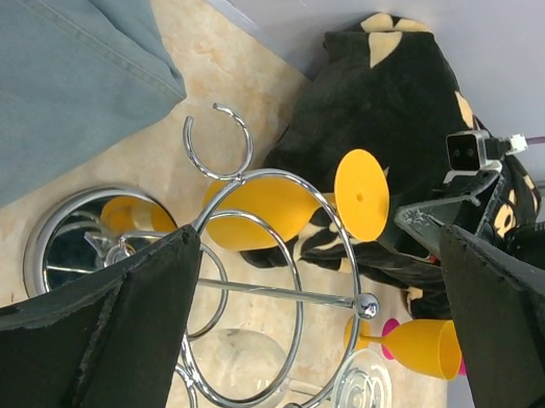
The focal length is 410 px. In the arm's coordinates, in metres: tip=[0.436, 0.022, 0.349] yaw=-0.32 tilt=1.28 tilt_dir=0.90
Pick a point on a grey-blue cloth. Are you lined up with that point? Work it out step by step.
Grey-blue cloth: pixel (76, 69)
Spot straight below the gripper: (55, 263)
Offset right in the image ≈ -0.015 m (as if seen from straight overhead; perspective puts the point's pixel right of the landing spot)
Offset up in the image ≈ 0.171 m
Image right, in the arm's axes = (cos(yaw), sin(yaw)) = (cos(-0.32), sin(-0.32)) = (0.949, -0.315)
Image up, in the arm's axes = (-sin(yaw), cos(yaw)) = (0.315, 0.949)
Move = offset right · image right + offset up · image up = -0.015 · (0.949, -0.315) + 0.171 · (0.315, 0.949) = (0.040, 0.167) m
Target = tip + move = (0.436, 0.022) + (0.040, 0.167) = (0.476, 0.189) m
Distance to move = √(0.040² + 0.167²) = 0.172 m
Lined up (within 0.02 m)? 0.172 ≥ 0.02, so no
